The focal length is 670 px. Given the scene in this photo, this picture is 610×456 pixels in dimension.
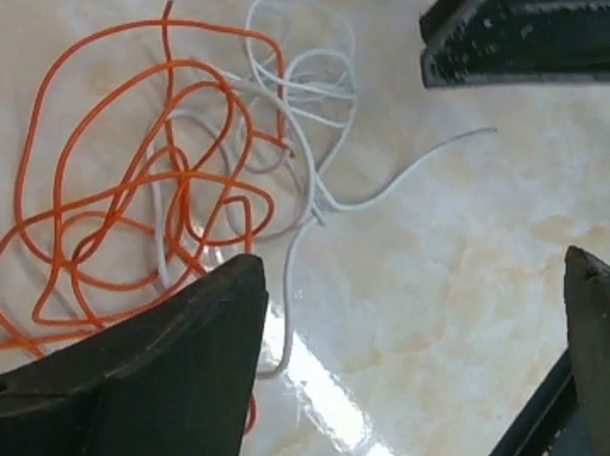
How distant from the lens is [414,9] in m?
0.317

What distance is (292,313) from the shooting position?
10.07 inches

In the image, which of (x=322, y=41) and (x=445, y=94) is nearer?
(x=322, y=41)

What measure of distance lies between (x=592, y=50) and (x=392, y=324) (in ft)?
0.434

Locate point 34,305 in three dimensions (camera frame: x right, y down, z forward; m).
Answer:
(-0.083, 0.024, 0.225)

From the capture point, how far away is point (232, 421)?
12.7cm

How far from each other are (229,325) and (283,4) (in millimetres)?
201

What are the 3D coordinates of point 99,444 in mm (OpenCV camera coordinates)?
(-22, 23, 77)

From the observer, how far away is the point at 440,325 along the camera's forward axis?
0.915ft

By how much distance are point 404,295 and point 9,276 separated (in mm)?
143

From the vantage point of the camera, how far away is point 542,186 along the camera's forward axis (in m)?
0.321

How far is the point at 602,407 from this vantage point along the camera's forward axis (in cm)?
11.1

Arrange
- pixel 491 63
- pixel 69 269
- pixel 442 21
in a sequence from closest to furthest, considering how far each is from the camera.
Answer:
1. pixel 491 63
2. pixel 69 269
3. pixel 442 21

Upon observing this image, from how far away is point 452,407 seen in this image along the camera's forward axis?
27.2cm

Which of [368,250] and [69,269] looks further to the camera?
[368,250]

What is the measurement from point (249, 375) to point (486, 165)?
20.7 cm

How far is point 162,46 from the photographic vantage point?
0.859 feet

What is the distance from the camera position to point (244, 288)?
0.133 meters

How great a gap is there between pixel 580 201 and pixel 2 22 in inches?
10.52

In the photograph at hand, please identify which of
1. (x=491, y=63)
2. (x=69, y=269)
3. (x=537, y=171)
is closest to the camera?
(x=491, y=63)

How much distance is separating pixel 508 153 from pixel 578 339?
0.205 meters

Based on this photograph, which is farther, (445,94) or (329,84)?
(445,94)

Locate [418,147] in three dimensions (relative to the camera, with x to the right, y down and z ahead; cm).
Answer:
(5.2, -3.7, 29.8)
